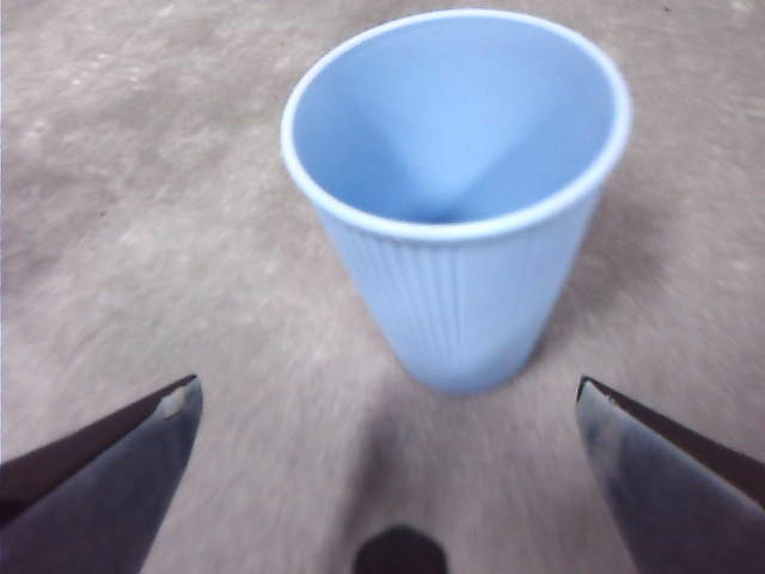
Tell me the sideways distance I'd have to cover to line up with the cup at (452, 140). Report lengths in cm. -> Something like 2.1 cm to the right.
remaining fingertip advance to the cup at (452, 140) in cm? -> 7.4 cm ahead.
